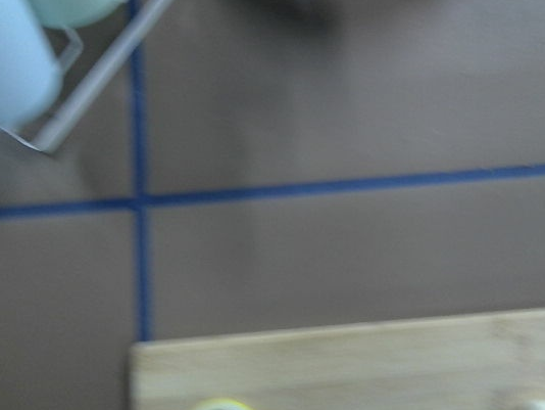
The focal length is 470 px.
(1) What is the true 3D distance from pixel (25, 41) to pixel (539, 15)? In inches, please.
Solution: 15 inches
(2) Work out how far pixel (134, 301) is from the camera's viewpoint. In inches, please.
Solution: The depth is 14 inches.
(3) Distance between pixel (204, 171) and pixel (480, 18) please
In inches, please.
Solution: roughly 10 inches
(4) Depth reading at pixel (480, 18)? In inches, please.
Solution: Roughly 15 inches from the viewpoint.
